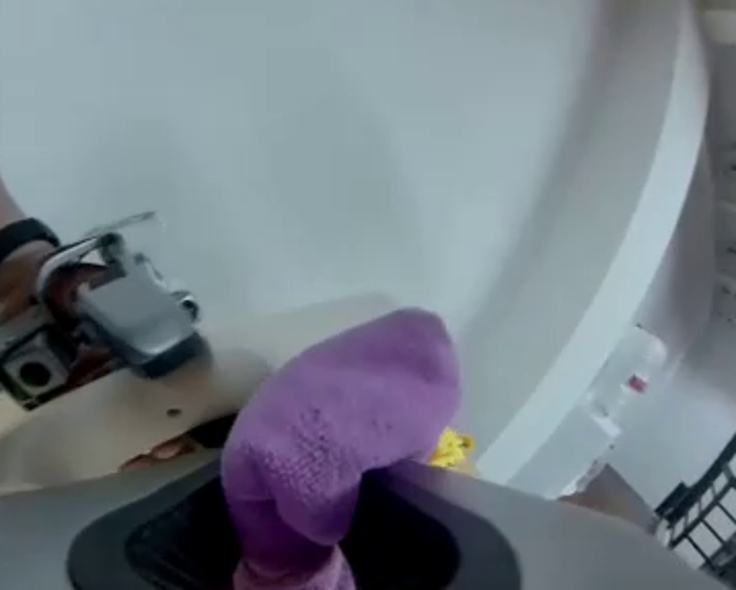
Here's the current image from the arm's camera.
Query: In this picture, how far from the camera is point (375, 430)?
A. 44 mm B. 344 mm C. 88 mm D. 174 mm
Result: C
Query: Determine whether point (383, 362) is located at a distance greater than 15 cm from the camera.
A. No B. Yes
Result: A
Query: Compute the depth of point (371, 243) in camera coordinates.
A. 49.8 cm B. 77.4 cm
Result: B
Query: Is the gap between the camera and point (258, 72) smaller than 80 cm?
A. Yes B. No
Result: A
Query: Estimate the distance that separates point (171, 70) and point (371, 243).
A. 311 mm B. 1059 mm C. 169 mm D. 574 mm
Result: D
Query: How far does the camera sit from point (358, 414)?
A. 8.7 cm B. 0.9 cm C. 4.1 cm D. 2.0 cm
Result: A
